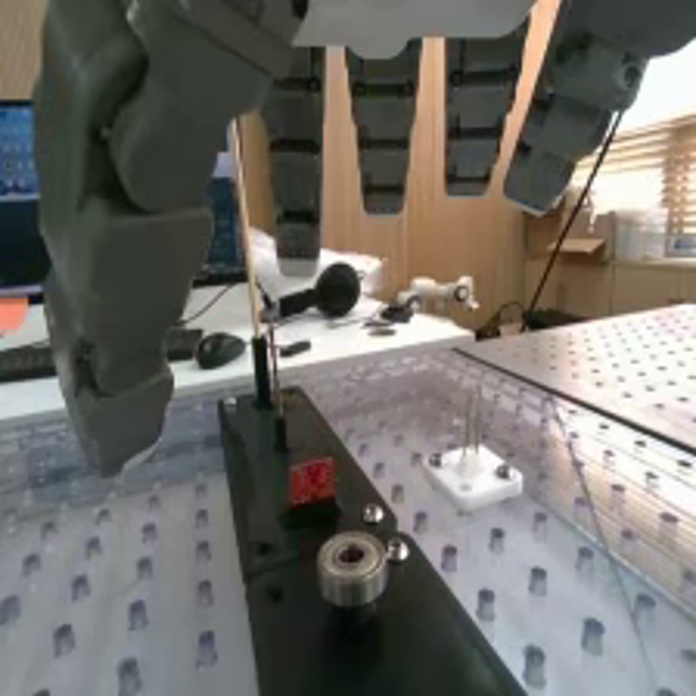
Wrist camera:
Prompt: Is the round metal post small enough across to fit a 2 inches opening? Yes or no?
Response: yes

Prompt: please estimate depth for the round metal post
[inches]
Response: 5.4

